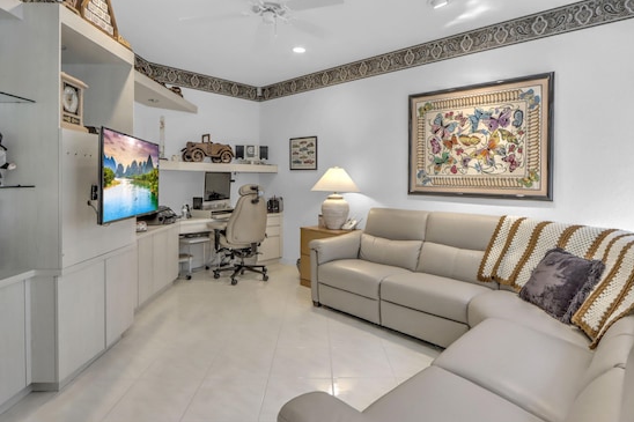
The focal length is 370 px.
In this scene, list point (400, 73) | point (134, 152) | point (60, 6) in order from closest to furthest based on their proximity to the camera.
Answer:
1. point (60, 6)
2. point (134, 152)
3. point (400, 73)

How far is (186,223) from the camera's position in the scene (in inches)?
173

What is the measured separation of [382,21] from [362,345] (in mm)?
2687

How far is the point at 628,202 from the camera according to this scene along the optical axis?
2526 mm

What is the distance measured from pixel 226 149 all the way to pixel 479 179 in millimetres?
3264

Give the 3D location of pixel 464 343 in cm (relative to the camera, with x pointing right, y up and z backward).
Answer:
(72, -65, -174)

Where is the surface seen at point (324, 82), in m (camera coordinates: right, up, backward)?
(0.10, 1.61, -4.63)

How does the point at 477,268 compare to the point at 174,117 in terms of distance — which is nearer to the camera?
the point at 477,268

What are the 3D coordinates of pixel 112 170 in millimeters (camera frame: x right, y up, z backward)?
(-1240, 245, -2301)

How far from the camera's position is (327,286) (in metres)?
3.43

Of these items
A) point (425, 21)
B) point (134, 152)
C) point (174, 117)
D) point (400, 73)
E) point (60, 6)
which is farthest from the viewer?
point (174, 117)

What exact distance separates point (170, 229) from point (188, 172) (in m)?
1.13

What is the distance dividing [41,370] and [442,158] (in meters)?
3.42

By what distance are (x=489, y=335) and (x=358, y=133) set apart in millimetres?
2964

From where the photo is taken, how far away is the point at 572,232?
247 cm

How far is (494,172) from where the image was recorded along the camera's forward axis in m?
3.21

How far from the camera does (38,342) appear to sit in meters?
2.13

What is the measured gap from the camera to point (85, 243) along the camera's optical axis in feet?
7.65

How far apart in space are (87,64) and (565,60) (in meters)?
3.67

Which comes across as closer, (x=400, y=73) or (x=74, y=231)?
(x=74, y=231)

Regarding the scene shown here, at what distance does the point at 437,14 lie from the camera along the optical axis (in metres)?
3.01

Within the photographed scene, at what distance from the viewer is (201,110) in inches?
197

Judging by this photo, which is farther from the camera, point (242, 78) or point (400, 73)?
point (242, 78)
